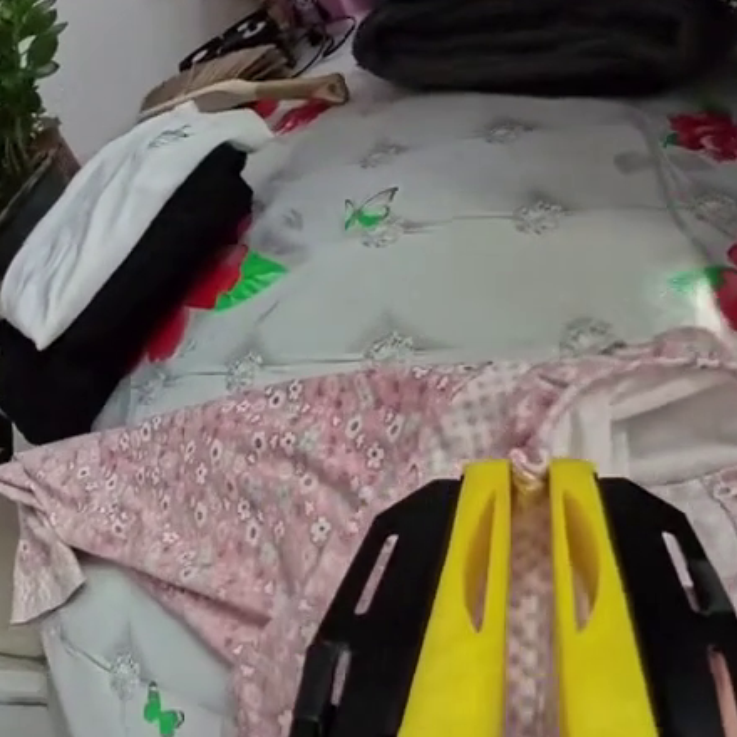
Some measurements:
[INFO] the surface at (585,66) minus the surface at (595,317) depth: 8.5cm
[INFO] the surface at (657,124) depth: 25.0cm
[INFO] distance from camera to the surface at (355,503): 19.2cm
[INFO] the surface at (595,317) / the surface at (355,503) distance: 13.5cm
[INFO] Euclidean the surface at (555,293)–the surface at (585,66): 20.5cm
